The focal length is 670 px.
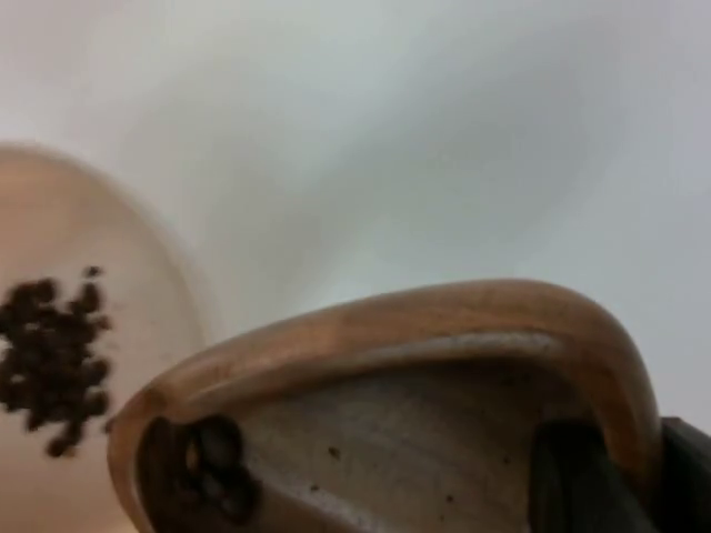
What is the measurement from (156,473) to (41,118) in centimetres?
27.3

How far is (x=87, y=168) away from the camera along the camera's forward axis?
33.6 centimetres

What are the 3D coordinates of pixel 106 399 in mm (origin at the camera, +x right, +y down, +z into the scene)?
(-115, 53, 315)

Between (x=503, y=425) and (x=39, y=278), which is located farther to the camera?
(x=39, y=278)

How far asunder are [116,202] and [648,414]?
283 mm

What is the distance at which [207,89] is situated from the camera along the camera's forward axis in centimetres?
33.7

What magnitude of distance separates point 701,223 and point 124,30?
29.5 cm

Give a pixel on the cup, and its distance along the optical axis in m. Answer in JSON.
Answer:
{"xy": [444, 334], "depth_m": 0.095}

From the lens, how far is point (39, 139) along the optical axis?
0.341m

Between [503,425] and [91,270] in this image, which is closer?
[503,425]

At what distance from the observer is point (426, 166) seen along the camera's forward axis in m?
0.331

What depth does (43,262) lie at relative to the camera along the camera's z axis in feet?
1.014

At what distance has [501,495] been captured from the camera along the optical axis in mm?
125

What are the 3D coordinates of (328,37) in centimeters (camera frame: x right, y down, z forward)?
(-1.3, -12.2, 33.4)

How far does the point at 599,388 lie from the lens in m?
0.099

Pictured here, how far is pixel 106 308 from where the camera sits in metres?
0.322

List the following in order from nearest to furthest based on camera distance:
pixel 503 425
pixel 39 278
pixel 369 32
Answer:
pixel 503 425 → pixel 39 278 → pixel 369 32

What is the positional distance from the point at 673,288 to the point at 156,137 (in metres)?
0.261
